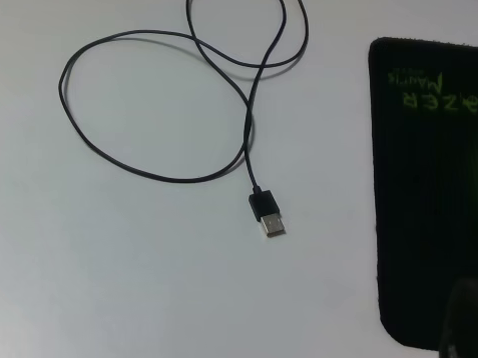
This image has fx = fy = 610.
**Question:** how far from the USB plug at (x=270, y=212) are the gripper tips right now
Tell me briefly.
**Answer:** Straight-line range from the fingertips to the USB plug at (x=270, y=212): 27 cm.

